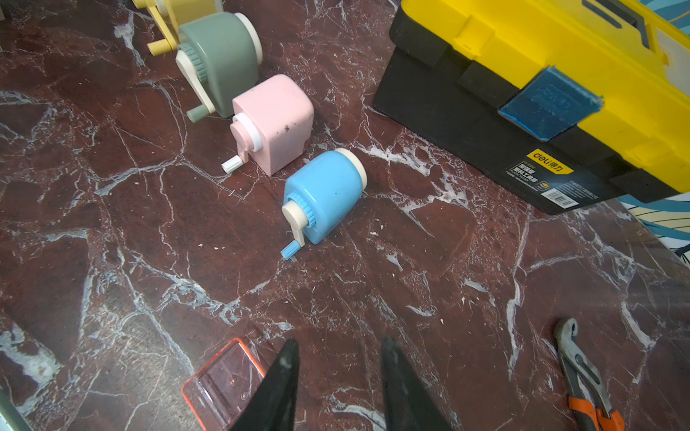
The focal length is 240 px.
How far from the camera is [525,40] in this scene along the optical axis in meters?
0.222

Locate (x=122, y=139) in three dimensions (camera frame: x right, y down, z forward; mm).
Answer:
(-235, -73, 262)

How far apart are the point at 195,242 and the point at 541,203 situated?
0.468 meters

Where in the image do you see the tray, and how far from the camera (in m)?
(220, 380), 0.217 m

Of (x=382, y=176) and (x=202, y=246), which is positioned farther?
(x=382, y=176)

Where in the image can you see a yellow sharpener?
(185, 7)

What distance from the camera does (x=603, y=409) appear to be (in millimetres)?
288

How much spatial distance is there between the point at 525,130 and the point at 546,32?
90 millimetres

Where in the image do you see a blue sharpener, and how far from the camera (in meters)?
(323,197), 0.208 meters

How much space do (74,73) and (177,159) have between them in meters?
0.149

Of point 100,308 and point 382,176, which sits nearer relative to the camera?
point 100,308

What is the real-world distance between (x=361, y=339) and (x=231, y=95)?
289 millimetres

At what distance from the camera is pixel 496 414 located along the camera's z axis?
0.873 feet

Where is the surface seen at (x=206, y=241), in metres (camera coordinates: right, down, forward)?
(-0.137, 0.029, 0.251)

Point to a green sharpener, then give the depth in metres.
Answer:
[220, 56], 0.237 metres

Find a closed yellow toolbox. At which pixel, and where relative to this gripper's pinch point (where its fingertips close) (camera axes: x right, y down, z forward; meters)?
(541,56), offset (0.187, -0.185, 0.129)

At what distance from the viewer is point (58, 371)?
0.193 m

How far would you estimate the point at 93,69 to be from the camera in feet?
0.917

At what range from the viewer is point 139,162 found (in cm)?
25.9

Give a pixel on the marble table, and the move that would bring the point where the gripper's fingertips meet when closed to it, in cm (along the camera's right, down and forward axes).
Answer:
[113, 260], offset (-21.2, -0.8, 13.0)

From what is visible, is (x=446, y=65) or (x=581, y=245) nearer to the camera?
(x=446, y=65)

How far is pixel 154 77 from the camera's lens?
295 mm

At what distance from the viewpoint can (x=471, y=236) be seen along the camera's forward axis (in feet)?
1.097
